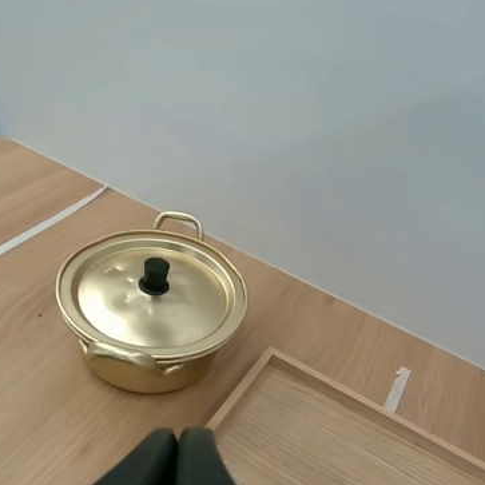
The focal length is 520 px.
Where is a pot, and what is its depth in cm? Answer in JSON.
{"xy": [151, 299], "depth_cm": 44.9}
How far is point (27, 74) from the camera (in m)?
0.669
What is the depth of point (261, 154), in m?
0.567
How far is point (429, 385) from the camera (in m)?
0.543
